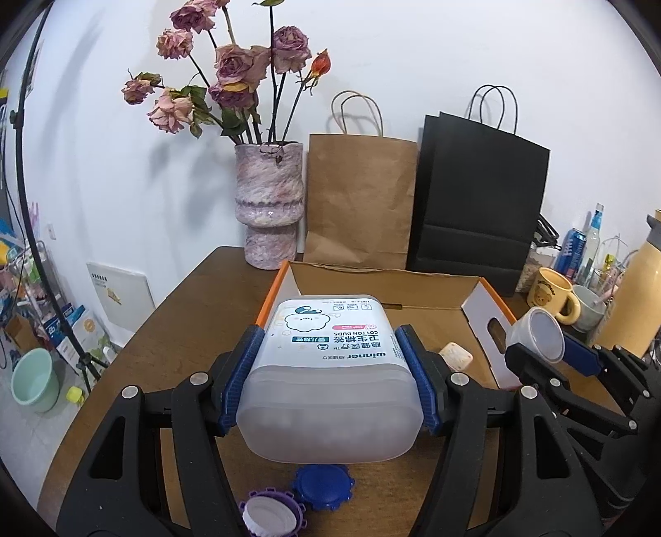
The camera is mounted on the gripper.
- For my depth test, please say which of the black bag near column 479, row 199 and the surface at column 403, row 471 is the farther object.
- The black bag near column 479, row 199.
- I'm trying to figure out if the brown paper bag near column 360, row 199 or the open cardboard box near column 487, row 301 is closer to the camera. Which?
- The open cardboard box.
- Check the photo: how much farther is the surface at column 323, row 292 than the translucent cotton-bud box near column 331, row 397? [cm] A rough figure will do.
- Approx. 33 cm.
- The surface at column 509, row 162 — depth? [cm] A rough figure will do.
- Approx. 34 cm.
